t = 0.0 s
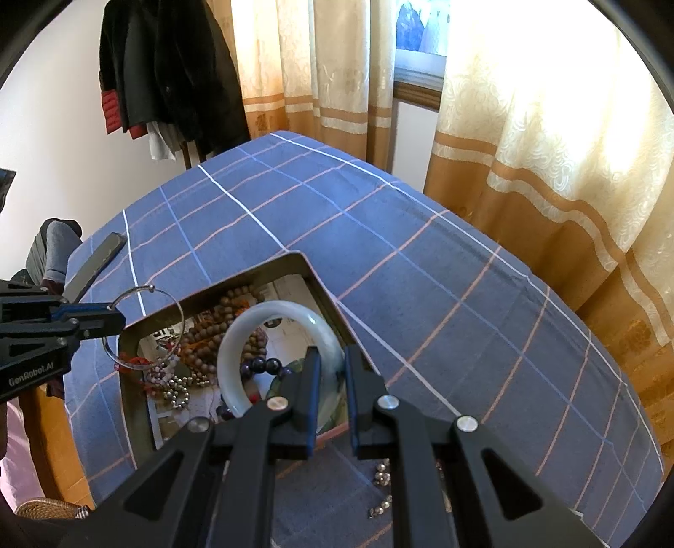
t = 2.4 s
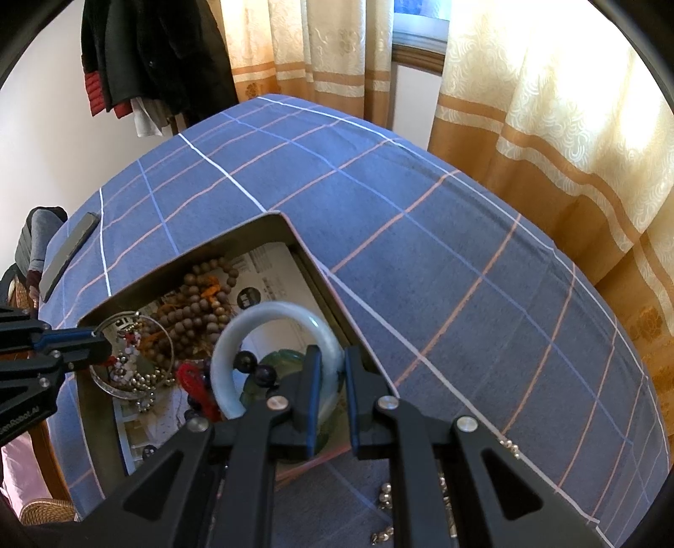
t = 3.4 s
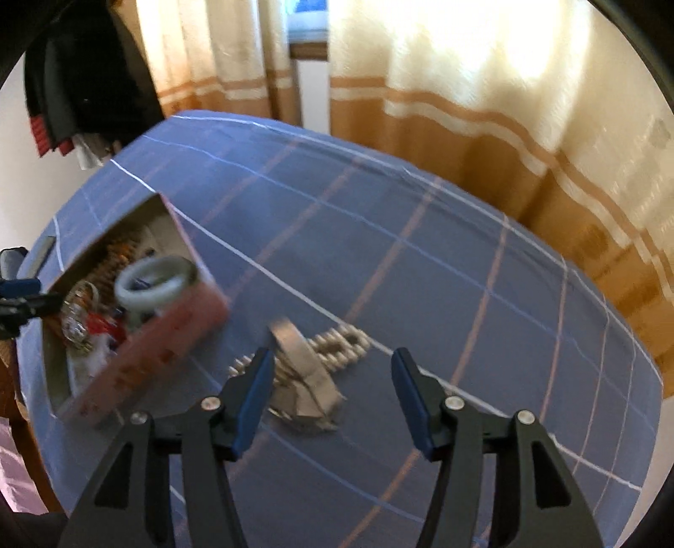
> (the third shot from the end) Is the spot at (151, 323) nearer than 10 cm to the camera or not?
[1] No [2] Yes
1
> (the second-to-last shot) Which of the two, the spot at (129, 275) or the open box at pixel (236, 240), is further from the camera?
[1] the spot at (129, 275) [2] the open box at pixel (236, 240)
1
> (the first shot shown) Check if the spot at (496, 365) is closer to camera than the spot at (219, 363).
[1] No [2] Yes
1
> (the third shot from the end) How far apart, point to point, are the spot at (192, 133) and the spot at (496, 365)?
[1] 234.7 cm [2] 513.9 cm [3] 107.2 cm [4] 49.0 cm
3
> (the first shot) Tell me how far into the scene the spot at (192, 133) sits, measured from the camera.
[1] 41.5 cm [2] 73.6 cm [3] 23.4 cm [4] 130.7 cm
2
